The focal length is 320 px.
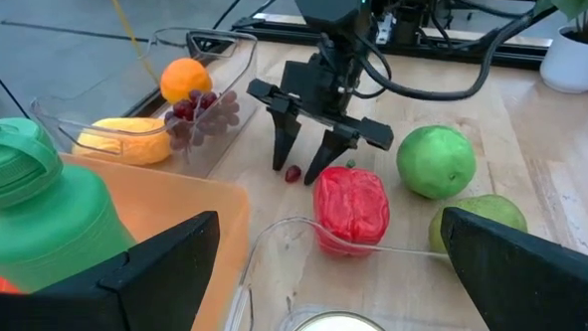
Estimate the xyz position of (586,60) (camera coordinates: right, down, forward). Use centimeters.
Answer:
(45.2, -16.3, 48.5)

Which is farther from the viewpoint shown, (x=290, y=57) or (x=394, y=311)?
(x=290, y=57)

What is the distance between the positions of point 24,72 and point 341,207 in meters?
3.123

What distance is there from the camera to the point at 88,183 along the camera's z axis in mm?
199

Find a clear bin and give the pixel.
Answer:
(235, 66)

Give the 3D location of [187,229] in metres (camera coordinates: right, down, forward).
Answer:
(-0.029, 0.017, 0.089)

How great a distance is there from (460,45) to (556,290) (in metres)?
0.684

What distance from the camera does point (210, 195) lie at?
0.304m

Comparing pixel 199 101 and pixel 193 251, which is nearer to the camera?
pixel 193 251

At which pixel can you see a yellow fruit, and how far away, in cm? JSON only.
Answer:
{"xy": [128, 139], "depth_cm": 32.8}

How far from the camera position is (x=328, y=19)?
0.908 feet

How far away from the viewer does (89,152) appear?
338mm

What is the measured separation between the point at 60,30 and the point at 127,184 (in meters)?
3.732

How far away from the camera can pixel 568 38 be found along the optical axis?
0.509 m

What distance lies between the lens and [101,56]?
8.713ft

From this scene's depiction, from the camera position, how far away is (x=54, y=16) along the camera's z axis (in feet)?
11.065

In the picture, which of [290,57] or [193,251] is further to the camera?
[290,57]

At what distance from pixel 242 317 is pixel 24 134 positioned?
20.3 centimetres

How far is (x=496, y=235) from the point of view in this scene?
8.0 centimetres
